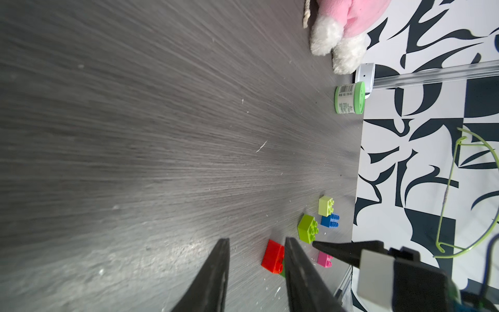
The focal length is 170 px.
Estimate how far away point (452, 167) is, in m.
0.594
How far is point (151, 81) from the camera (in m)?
0.114
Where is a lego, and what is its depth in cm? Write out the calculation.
Pixel: (307, 226)
Edge pixels: (302, 240), (313, 217)
Apparent size = √((313 − 302)² + (240 − 217)²) = 25 px
Real size ≈ 4.2 cm
Distance = focal length × real size / apparent size = 170 × 4.2 / 25 = 28.6 cm
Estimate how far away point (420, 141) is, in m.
0.653
